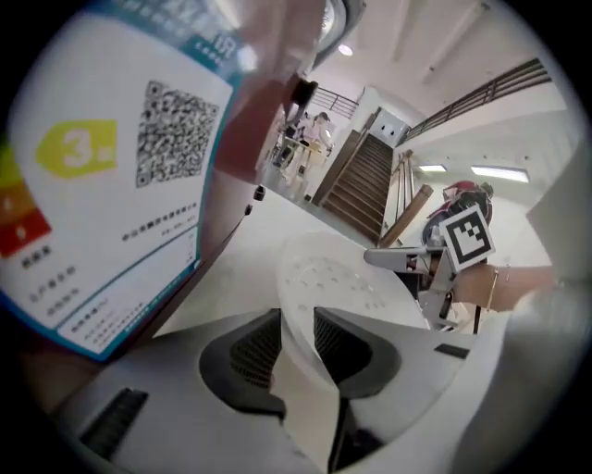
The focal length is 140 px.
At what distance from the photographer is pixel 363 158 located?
132.03 inches

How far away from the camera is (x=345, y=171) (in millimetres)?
2930

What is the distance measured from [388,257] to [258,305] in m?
0.188

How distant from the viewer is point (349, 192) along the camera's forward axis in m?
2.667

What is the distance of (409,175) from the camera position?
2425mm

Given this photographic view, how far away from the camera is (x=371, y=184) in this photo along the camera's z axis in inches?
115.21

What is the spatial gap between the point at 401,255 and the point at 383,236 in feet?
8.009

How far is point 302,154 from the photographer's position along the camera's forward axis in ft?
5.929

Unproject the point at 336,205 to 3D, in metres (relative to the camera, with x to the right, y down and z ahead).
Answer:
(0.709, -0.572, 2.447)

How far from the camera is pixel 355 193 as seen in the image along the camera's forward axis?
268.2cm

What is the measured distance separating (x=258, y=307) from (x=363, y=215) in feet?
8.922

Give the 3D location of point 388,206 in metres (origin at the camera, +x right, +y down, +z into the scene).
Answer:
(1.997, -0.665, 2.681)

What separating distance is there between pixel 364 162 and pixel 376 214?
174.8 cm

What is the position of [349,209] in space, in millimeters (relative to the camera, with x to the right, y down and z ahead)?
(964, -515, 2470)

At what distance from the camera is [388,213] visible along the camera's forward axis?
2.586 metres

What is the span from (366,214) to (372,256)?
2.659m

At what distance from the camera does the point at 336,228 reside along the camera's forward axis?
2.002m
